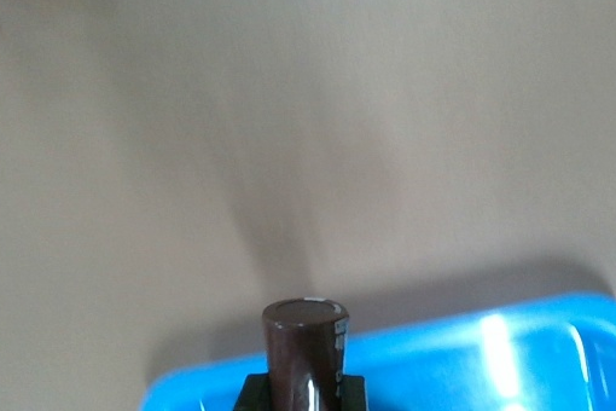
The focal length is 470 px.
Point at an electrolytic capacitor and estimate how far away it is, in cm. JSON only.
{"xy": [303, 394], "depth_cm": 14.3}
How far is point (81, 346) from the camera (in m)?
0.28
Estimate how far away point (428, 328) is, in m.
0.22
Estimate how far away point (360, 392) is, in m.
0.15
